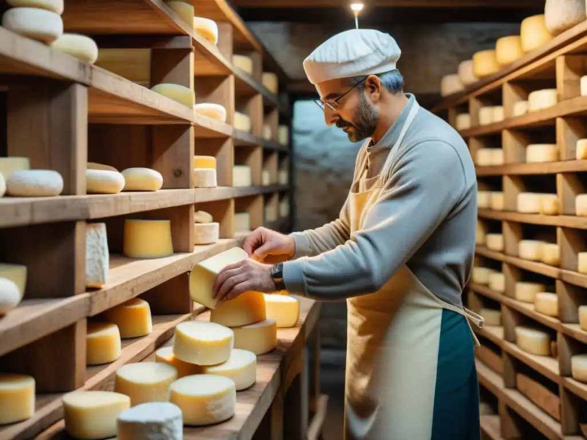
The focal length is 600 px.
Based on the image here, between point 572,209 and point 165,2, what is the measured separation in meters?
2.15

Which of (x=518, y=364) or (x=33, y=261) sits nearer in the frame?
(x=33, y=261)

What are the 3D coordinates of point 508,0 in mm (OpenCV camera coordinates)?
(1554, -1588, 4371)

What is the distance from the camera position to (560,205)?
9.91ft

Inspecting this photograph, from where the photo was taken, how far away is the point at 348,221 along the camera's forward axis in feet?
7.98

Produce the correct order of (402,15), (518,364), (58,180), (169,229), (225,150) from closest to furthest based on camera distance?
(58,180) < (169,229) < (225,150) < (518,364) < (402,15)

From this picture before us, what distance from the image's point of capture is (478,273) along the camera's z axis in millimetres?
4301

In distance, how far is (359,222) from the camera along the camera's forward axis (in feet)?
6.92

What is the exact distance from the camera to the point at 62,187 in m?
1.42

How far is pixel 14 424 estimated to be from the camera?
4.27 feet

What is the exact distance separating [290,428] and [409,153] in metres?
1.52

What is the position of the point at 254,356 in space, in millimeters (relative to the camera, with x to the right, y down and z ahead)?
(-113, 398, 1756)

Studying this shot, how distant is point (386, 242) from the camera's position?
1696mm

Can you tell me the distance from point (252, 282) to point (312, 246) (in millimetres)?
661

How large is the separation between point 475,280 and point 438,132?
2715 millimetres

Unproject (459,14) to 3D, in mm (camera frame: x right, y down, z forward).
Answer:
(1352, -1674, 4918)

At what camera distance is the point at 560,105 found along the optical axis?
294 centimetres

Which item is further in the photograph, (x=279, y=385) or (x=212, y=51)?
(x=212, y=51)

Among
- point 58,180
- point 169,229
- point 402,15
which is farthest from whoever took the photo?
point 402,15

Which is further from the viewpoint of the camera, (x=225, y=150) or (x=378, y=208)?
(x=225, y=150)

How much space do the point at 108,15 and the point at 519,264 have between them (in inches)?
105

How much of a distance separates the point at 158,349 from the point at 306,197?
150 inches

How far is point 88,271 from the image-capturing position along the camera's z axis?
1.52 meters
